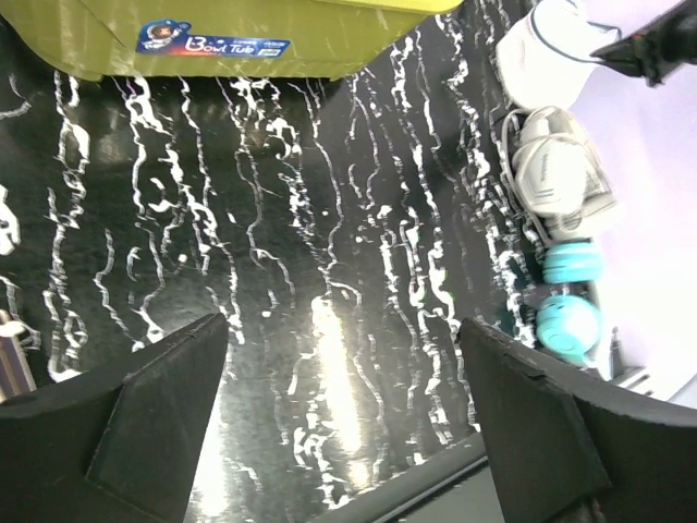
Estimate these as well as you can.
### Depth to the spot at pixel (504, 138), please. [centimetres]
65.0

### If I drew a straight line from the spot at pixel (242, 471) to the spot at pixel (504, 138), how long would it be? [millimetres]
574

